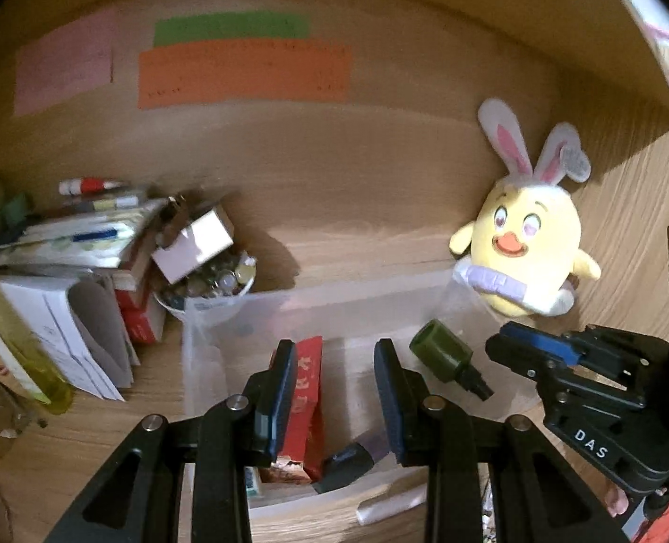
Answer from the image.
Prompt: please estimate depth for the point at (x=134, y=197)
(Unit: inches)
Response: The camera is 8.3 inches from the point at (x=134, y=197).

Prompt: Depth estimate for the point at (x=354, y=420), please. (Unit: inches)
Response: Depth: 8.8 inches.

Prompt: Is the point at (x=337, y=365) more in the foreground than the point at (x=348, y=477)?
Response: No.

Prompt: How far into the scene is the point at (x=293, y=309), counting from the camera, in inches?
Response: 9.7 inches from the camera.

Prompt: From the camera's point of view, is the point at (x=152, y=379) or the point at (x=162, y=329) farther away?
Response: That's the point at (x=162, y=329).

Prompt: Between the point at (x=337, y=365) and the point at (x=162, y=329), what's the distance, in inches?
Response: About 7.2 inches, straight-line.

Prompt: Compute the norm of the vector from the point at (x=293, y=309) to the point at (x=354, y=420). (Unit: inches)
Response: Somewhere around 4.4 inches.

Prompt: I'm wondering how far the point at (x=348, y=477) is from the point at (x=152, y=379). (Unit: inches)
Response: 7.8 inches

